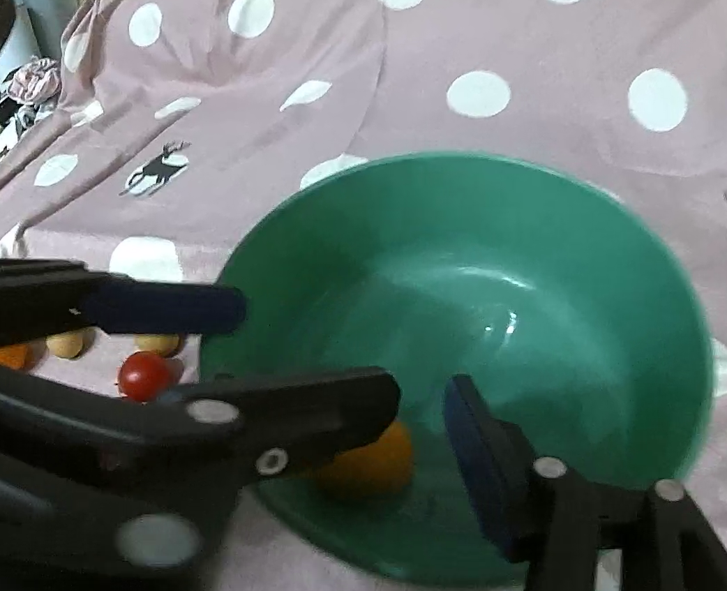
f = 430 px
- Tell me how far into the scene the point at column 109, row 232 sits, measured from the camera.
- 288 millimetres
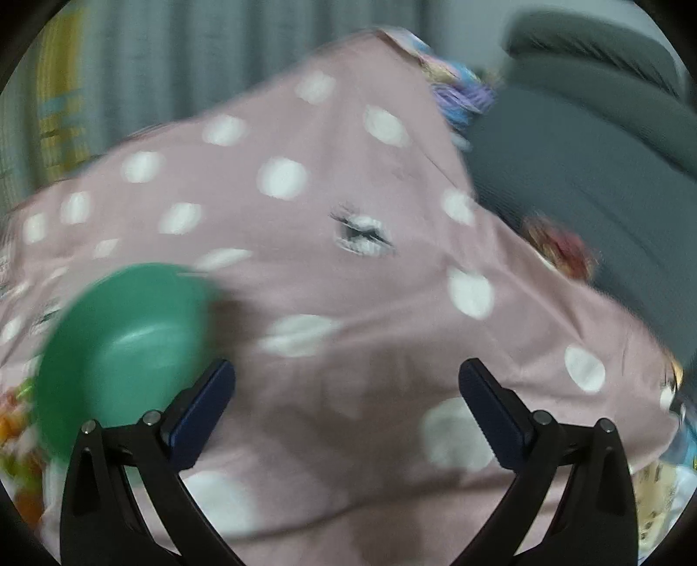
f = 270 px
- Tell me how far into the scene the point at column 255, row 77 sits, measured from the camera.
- 666 millimetres
